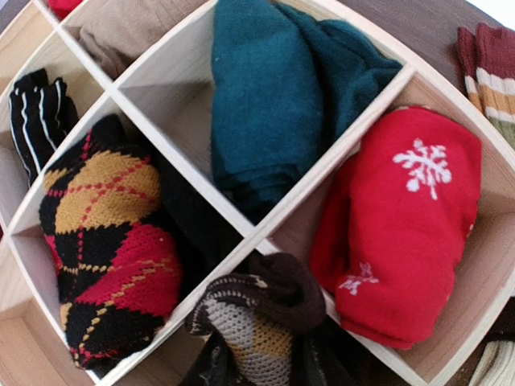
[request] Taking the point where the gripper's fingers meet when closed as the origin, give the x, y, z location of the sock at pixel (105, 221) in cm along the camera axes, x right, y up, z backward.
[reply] (-5.4, 4.4, 1.1)
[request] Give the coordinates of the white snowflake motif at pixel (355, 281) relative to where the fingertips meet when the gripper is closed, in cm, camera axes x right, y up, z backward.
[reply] (2.7, 2.7, 1.5)
